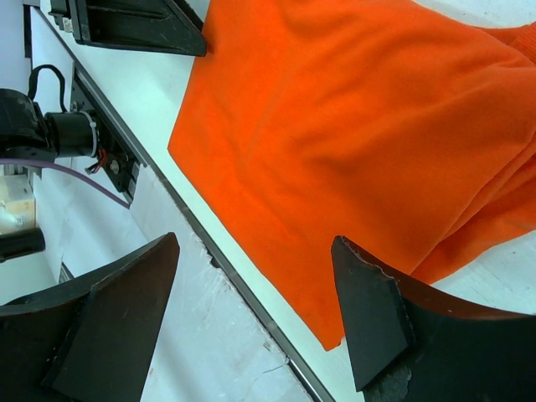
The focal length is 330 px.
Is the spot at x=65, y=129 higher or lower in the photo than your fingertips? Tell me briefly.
The spot at x=65, y=129 is higher in the photo.
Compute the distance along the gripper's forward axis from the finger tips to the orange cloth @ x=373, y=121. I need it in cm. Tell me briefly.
Looks like 7cm.
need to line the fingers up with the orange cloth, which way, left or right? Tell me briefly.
Right!
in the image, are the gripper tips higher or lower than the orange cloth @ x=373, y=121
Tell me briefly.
The gripper tips are lower in the image.
